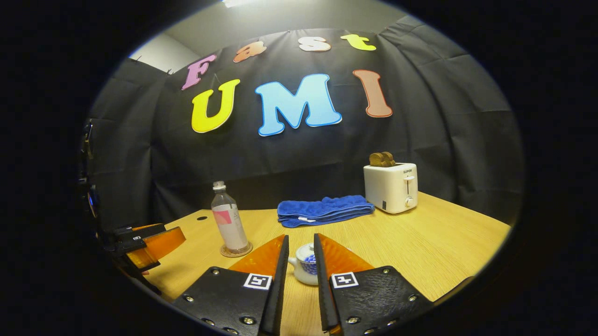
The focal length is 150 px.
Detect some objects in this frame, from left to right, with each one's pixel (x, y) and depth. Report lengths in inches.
- yellow letter U: [200, 123], 25.5 in
- clear plastic bottle: [224, 207], 11.5 in
- blue towel: [291, 213], 19.5 in
- blue and white teapot: [304, 263], 7.0 in
- blue letter M: [312, 91], 24.3 in
- white toaster: [393, 190], 15.0 in

